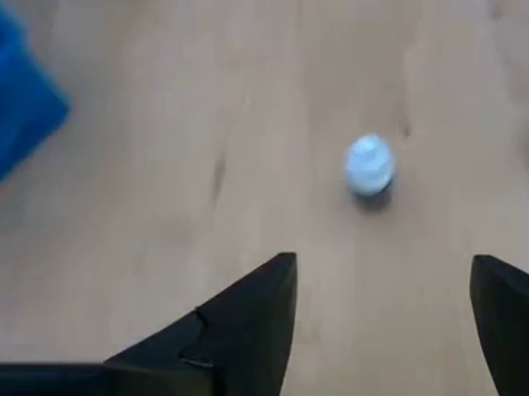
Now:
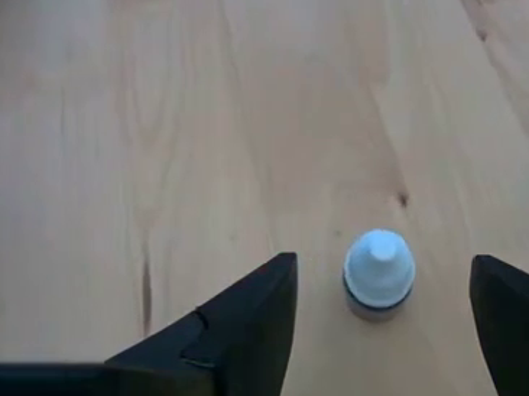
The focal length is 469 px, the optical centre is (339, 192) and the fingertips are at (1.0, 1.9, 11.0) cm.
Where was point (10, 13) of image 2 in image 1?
out of view
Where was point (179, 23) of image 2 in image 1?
out of view
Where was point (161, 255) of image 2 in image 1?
[231, 155]
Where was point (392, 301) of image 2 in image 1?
[379, 188]
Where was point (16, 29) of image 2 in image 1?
out of view
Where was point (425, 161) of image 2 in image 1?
[428, 107]
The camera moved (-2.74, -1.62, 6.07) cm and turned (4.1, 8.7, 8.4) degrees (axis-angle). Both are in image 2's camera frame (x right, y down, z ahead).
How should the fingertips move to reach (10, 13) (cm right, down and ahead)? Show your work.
In image 1: out of view, so can't triangulate
Estimated depth ≈ 19.4 cm
Right of the camera ≈ -13.8 cm
Down from the camera ≈ -7.5 cm
From the fingertips = (right, down, depth) - fingertips = (-13.8, -7.5, 19.4) - (1.0, 1.9, 11.0) = (-14.8, -9.4, 8.4) cm
Between the fingers? no
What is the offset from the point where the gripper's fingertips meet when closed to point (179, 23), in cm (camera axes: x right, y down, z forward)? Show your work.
In image 1: out of view, so can't triangulate
Estimated depth ≈ 18.9 cm
Right of the camera = (x - centre x) · depth / focal length = (179 - 339) · 18.9 / 469 = -6.4 cm
Down from the camera = (y - centre y) · depth / focal length = (23 - 192) · 18.9 / 469 = -6.8 cm
From the fingertips = (right, down, depth) - fingertips = (-6.4, -6.8, 18.9) - (1.0, 1.9, 11.0) = (-7.4, -8.7, 7.9) cm
Between the fingers? no
